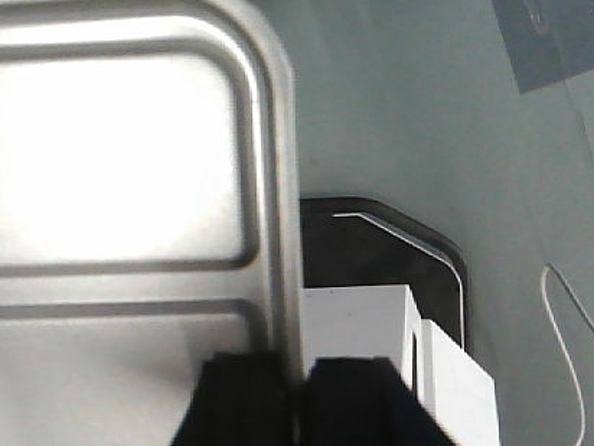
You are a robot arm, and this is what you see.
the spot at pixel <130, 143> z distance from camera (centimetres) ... 10.8
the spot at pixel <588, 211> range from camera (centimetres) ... 95.0
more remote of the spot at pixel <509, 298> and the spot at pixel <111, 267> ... spot at pixel <509, 298>
